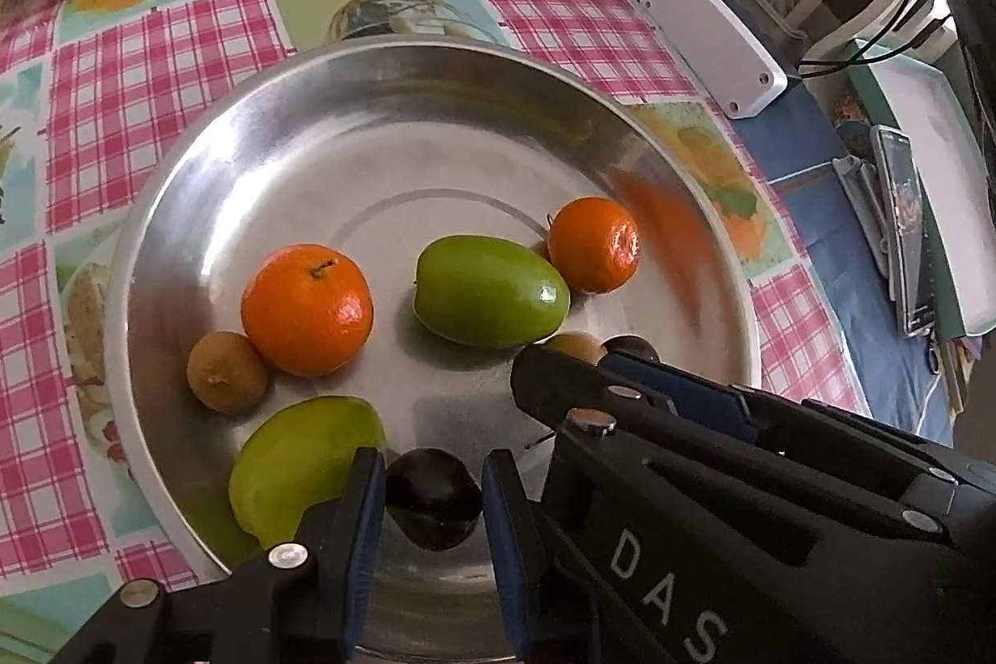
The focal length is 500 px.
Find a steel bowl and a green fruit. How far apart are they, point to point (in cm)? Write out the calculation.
Steel bowl: at (371, 150), depth ≈ 19.4 cm
Green fruit: at (488, 292), depth ≈ 15.4 cm
Offset in the image plane ≈ 7.5 cm
Depth offset = 19.4 − 15.4 = 4.0 cm
Straight-line distance = √(offset in the image plane² + depth offset²) = √(7.5² + 4.0²) = 8.5 cm
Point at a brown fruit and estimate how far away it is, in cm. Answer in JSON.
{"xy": [227, 373], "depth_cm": 13.9}
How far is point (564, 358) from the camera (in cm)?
12.4
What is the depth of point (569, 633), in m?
0.07
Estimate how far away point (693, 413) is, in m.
0.12
